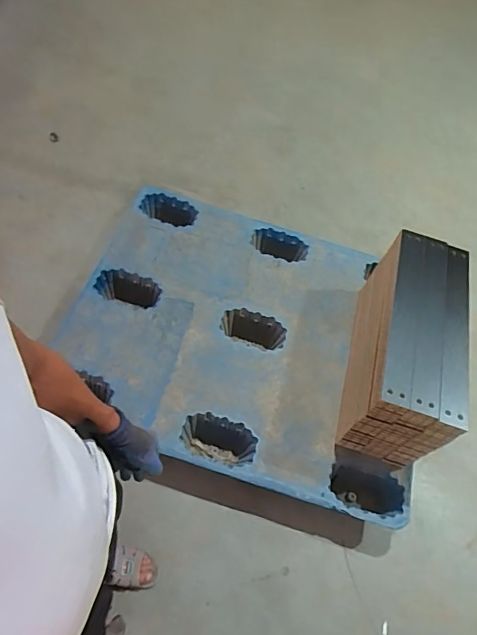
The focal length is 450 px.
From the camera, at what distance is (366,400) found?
121.5 centimetres

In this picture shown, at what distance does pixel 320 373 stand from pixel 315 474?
1.087 ft

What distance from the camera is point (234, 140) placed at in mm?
2268

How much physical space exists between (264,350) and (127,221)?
0.757m

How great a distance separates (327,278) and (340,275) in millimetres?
52

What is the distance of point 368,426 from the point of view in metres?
1.252

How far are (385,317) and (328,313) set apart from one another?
336 millimetres

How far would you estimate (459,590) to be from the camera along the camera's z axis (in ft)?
4.438

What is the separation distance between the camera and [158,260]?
1681mm

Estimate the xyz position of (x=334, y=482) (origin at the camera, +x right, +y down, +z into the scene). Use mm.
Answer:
(298, 513, 1396)

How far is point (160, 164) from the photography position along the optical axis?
2113mm

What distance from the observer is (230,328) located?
1610 millimetres

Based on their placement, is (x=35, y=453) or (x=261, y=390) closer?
(x=35, y=453)

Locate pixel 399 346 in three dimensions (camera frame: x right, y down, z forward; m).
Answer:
(0.443, 0.079, 1.234)

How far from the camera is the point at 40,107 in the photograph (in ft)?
6.954

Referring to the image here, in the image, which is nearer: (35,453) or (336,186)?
(35,453)

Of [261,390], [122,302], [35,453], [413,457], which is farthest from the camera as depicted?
[122,302]

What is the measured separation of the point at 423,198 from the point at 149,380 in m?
1.756

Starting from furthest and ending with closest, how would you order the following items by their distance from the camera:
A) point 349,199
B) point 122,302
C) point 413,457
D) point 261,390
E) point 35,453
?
1. point 349,199
2. point 122,302
3. point 261,390
4. point 413,457
5. point 35,453

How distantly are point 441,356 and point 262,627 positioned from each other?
903 millimetres

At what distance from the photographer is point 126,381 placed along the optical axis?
1.442 m

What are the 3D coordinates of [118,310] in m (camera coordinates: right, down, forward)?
(-0.418, -0.025, 1.564)
